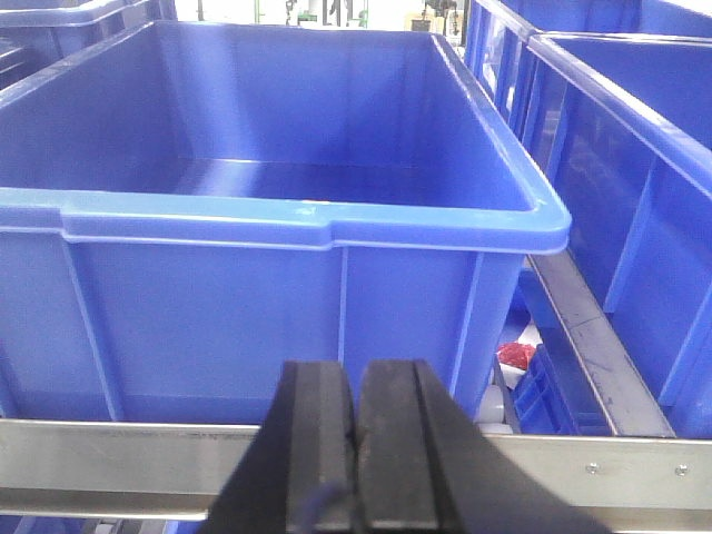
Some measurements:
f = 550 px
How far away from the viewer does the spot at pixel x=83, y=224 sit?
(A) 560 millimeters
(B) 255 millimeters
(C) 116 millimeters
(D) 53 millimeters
(B) 255 millimeters
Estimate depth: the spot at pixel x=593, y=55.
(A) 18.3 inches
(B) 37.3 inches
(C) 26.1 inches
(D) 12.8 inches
(C) 26.1 inches
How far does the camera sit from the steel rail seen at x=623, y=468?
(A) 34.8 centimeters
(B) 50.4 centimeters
(A) 34.8 centimeters
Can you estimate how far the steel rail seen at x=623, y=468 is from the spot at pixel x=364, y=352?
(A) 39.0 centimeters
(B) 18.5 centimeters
(B) 18.5 centimeters
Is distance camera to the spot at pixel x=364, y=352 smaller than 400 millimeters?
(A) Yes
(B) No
(A) Yes
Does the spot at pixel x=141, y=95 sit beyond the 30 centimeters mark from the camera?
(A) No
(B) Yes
(B) Yes
